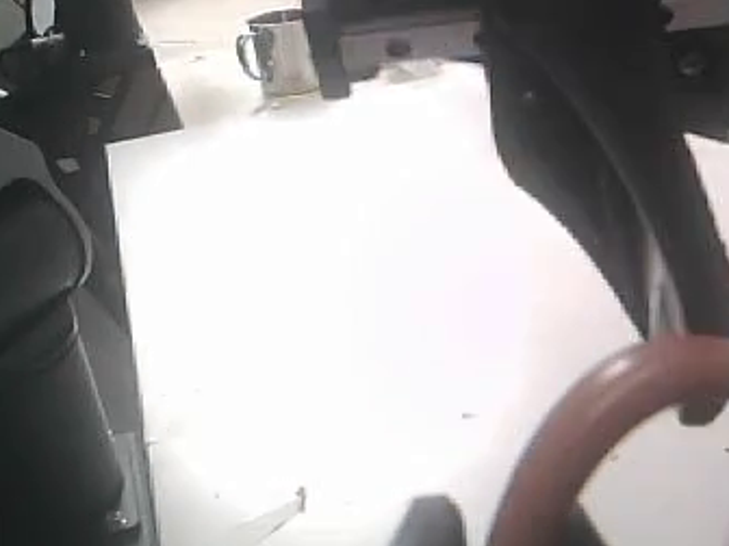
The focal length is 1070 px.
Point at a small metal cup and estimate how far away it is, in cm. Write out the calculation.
Position in the image: (274, 48)
Edges: (265, 13), (283, 95)
Apparent span = √((283 − 265)² + (95 − 13)²) = 84 px
Physical span ≈ 9.9 cm
Distance = focal length × physical span / apparent span = 1070 × 9.9 / 84 = 126.1 cm
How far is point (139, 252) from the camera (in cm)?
85.4
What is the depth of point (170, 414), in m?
0.618
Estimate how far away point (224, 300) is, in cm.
75.5
